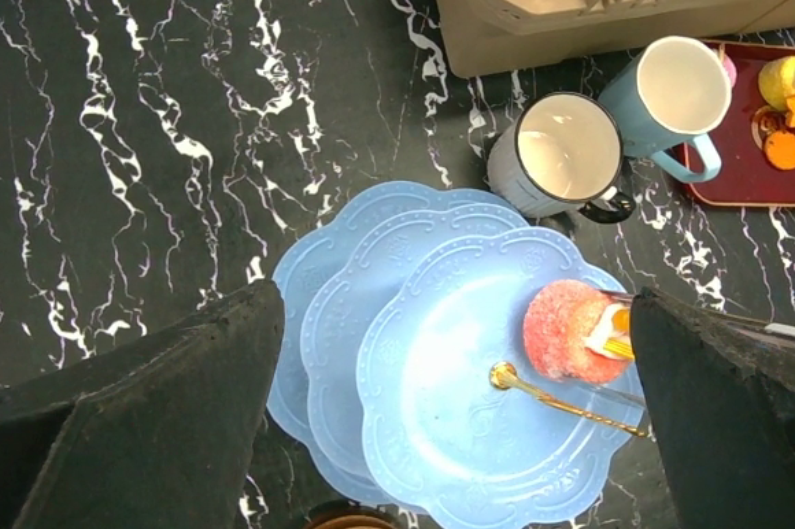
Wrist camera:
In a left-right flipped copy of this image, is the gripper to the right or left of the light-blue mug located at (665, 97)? right
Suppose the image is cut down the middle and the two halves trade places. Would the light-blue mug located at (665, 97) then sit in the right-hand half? no
